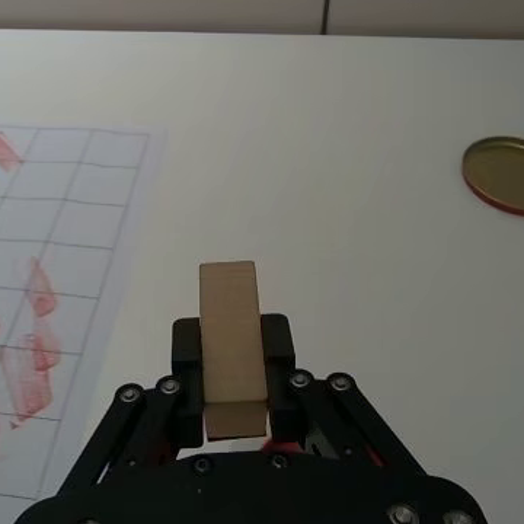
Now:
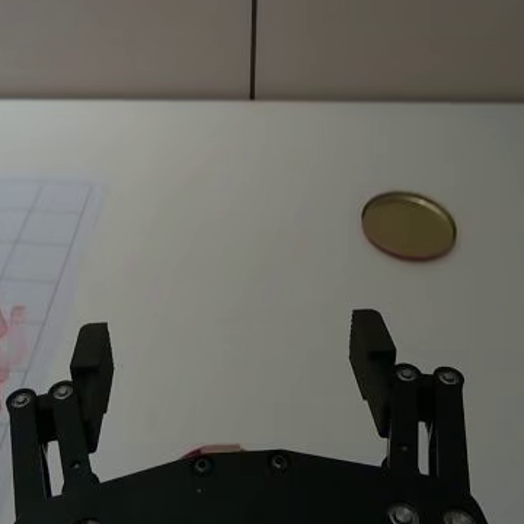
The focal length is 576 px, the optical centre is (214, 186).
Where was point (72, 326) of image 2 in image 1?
[130, 303]
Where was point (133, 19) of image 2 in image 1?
out of view
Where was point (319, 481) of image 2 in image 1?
on the gripper
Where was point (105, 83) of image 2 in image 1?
[159, 20]
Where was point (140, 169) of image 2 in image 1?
[204, 118]
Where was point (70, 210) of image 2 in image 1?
[125, 163]
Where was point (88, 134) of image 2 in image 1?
[141, 77]
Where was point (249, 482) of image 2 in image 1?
on the gripper
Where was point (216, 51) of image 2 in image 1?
out of view
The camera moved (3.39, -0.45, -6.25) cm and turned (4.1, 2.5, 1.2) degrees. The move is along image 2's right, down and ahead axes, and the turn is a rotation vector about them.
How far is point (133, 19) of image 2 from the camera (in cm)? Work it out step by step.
Same point in image 1: out of view, so can't triangulate
Estimated depth: about 49.0 cm
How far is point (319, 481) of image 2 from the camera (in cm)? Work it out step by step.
Same point in image 1: it moves with the camera, so can't triangulate
Estimated depth: about 11.0 cm
